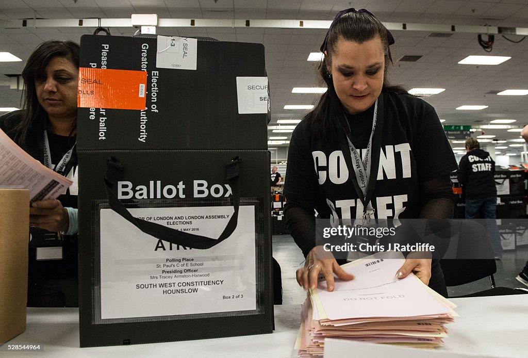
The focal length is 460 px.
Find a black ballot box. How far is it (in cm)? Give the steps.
Position in the image: (172, 189)
Endpoints: (170, 37), (174, 339)
Size in the image = sqrt((174 - 170)^2 + (339 - 37)^2) = 302 px
Actual size: about 52.3 cm
Distance = focal length * actual size / size in the image = 460 * 52.3 / 302 = 79.7 cm
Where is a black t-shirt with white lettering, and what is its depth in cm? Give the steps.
Position in the image: (392, 174)
Endpoints: (284, 189), (446, 139)
Size in the image = sqrt((446 - 284)^2 + (189 - 139)^2) = 170 px
Actual size: about 43.2 cm
Distance = focal length * actual size / size in the image = 460 * 43.2 / 170 = 116.9 cm
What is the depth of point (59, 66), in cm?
129.0
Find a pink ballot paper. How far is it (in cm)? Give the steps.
Position in the image: (378, 292)
Endpoints: (313, 293), (452, 310)
Size in the image = sqrt((452 - 313)^2 + (310 - 293)^2) = 140 px
Actual size: about 24.2 cm
Distance = focal length * actual size / size in the image = 460 * 24.2 / 140 = 79.5 cm
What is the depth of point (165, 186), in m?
0.785
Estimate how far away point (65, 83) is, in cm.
129.5
